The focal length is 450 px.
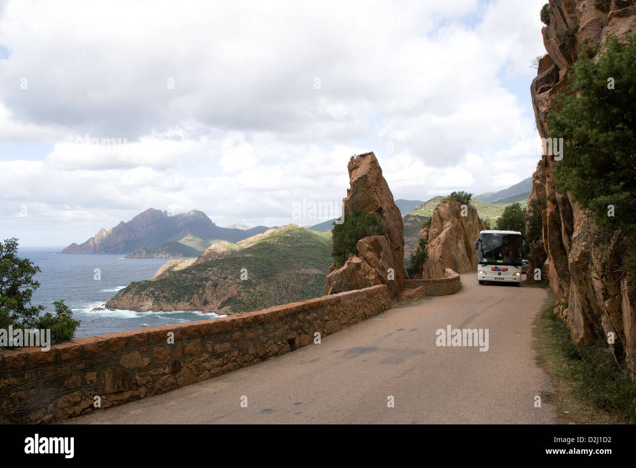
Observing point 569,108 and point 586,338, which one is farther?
point 586,338

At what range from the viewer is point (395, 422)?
5219mm

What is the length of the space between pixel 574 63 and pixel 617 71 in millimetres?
936

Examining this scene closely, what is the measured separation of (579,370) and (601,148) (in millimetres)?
3726

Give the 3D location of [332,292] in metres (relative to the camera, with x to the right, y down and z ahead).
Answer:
(0.58, 2.35, 17.95)

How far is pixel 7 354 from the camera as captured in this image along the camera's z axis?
16.2ft

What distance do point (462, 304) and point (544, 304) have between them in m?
3.37

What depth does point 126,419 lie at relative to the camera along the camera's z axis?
5496 mm

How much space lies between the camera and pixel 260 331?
878cm

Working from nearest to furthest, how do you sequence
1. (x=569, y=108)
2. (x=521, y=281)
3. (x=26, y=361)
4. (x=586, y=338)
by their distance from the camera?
1. (x=26, y=361)
2. (x=569, y=108)
3. (x=586, y=338)
4. (x=521, y=281)

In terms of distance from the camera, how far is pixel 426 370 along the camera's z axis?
312 inches

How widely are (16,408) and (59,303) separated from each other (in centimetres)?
165

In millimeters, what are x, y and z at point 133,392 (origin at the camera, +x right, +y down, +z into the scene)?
(-2554, 2188, 6164)

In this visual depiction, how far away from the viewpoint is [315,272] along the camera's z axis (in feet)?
200

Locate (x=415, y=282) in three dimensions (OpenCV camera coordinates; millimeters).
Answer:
(4857, 2410, 22297)

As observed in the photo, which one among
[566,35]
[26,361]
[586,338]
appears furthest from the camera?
[566,35]

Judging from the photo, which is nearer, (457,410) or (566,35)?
(457,410)

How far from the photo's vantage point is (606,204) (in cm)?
630

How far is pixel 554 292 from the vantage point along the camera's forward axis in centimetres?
1638

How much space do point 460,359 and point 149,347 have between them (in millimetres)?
5835

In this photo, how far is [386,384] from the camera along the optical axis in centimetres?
701

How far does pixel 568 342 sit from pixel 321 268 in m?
55.6

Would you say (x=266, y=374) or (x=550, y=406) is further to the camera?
(x=266, y=374)
